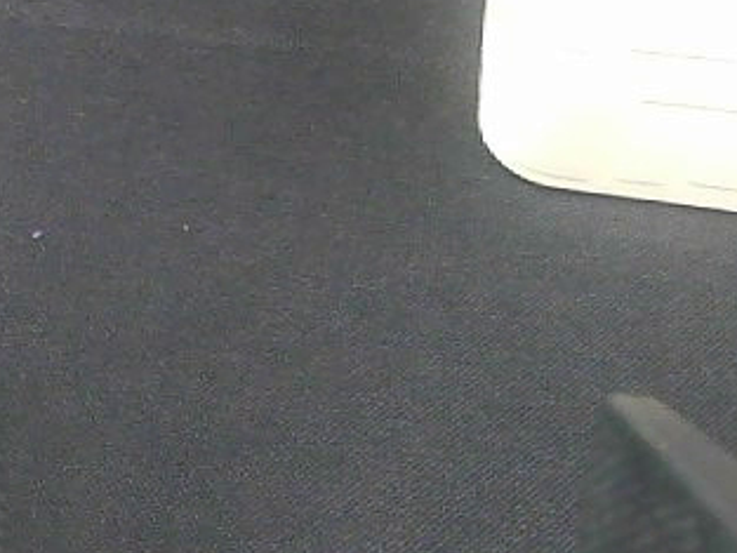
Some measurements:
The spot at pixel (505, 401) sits 365 mm from the camera.
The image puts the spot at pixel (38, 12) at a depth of 438 mm.
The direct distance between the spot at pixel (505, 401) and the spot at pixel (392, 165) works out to 94 mm.
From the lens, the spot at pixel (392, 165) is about 410 mm away.
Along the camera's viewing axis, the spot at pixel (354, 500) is 345 mm out.
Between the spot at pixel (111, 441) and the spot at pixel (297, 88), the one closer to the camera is the spot at pixel (111, 441).
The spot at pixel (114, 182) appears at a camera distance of 399 mm.
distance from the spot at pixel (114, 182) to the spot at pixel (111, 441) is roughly 95 mm
